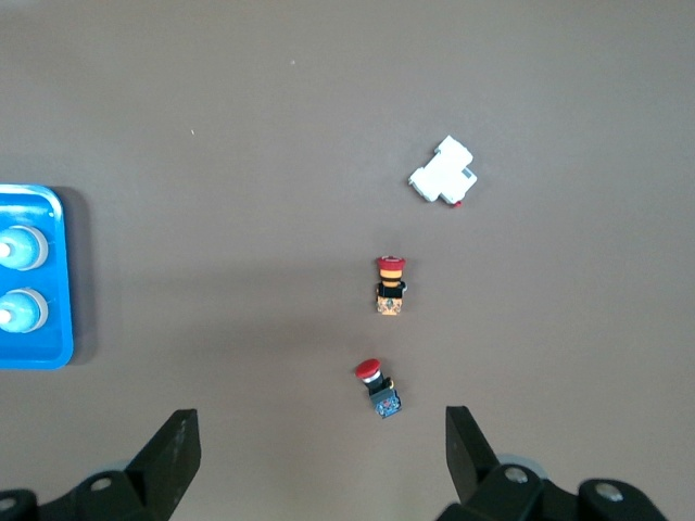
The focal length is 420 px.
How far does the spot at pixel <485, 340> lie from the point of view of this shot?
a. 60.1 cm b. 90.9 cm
a
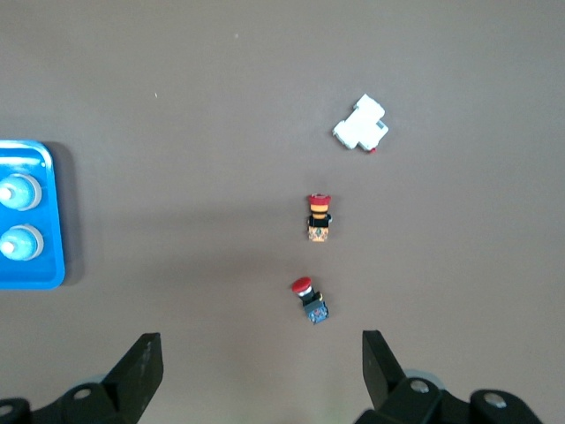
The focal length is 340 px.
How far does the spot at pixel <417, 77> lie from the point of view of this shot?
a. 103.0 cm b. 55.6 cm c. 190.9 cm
b
